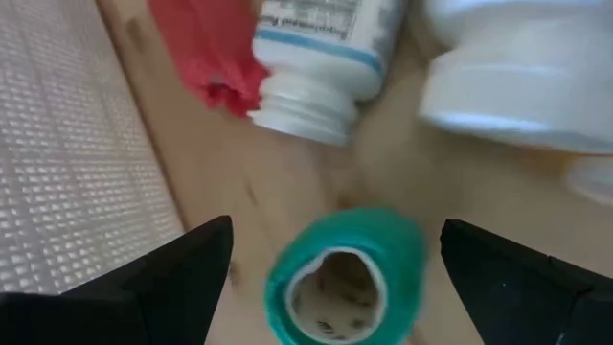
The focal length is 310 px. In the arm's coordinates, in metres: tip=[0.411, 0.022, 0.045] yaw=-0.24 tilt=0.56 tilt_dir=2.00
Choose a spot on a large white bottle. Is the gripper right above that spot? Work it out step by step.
Large white bottle: at (520, 85)
Spot straight below the gripper: (337, 230)
Gap right in the picture ~ 0.056 m
Gap up in the picture ~ 0.043 m
Picture right, in the arm's axes = (cos(yaw), sin(yaw)) = (cos(-0.24), sin(-0.24)) = (0.971, -0.238)
Picture up, in the arm's axes = (-sin(yaw), cos(yaw)) = (0.238, 0.971)
Move = gap right * picture right + gap up * picture up = 0.056 * (0.971, -0.238) + 0.043 * (0.238, 0.971) = (0.065, 0.028) m
Target = tip + move = (0.411, 0.022) + (0.065, 0.028) = (0.476, 0.050) m
Length of the move = sqrt(0.065**2 + 0.028**2) = 0.071 m
Lined up (within 0.02 m)? 0.071 >= 0.02, so no
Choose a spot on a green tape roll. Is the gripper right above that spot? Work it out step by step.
Green tape roll: at (329, 310)
Spot straight below the gripper: (337, 230)
Gap right in the picture ~ -0.003 m
Gap up in the picture ~ -0.029 m
Picture right, in the arm's axes = (cos(yaw), sin(yaw)) = (cos(-0.24), sin(-0.24)) = (0.971, -0.238)
Picture up, in the arm's axes = (-sin(yaw), cos(yaw)) = (0.238, 0.971)
Move = gap right * picture right + gap up * picture up = -0.003 * (0.971, -0.238) + (-0.029) * (0.238, 0.971) = (-0.010, -0.027) m
Target = tip + move = (0.411, 0.022) + (-0.010, -0.027) = (0.401, -0.005) m
Length of the move = sqrt((-0.010)**2 + (-0.027)**2) = 0.029 m
Lined up (within 0.02 m)? 0.029 >= 0.02, so no
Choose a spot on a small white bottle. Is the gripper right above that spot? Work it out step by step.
Small white bottle: at (324, 39)
Spot straight below the gripper: (337, 230)
Gap right in the picture ~ -0.004 m
Gap up in the picture ~ 0.070 m
Picture right, in the arm's axes = (cos(yaw), sin(yaw)) = (cos(-0.24), sin(-0.24)) = (0.971, -0.238)
Picture up, in the arm's axes = (-sin(yaw), cos(yaw)) = (0.238, 0.971)
Move = gap right * picture right + gap up * picture up = -0.004 * (0.971, -0.238) + 0.070 * (0.238, 0.971) = (0.013, 0.069) m
Target = tip + move = (0.411, 0.022) + (0.013, 0.069) = (0.424, 0.091) m
Length of the move = sqrt(0.013**2 + 0.069**2) = 0.070 m
Lined up (within 0.02 m)? 0.070 >= 0.02, so no
